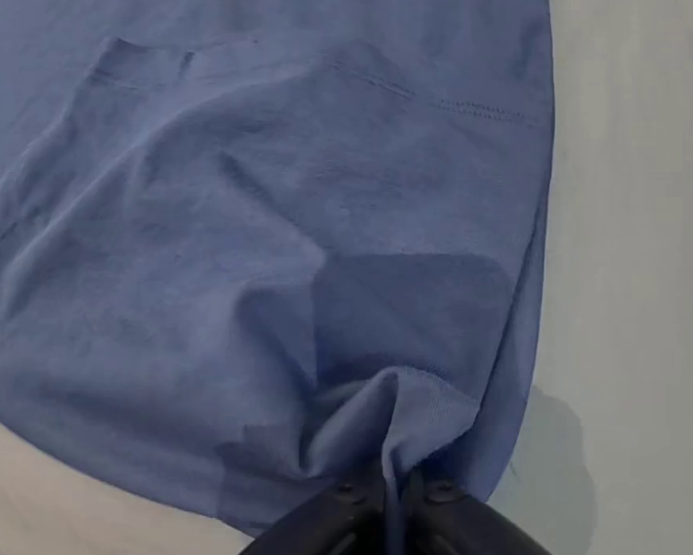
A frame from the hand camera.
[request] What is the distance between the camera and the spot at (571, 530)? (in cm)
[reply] ~12.6 centimeters.
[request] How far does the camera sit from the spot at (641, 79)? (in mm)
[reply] ~169 millimeters.
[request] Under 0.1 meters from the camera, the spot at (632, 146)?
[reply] No.
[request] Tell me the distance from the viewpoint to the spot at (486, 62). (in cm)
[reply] ~16.9 centimeters.
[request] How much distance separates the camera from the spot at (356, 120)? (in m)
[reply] ~0.161 meters.
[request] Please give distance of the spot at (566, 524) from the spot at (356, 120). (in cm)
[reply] ~16.4 centimeters.
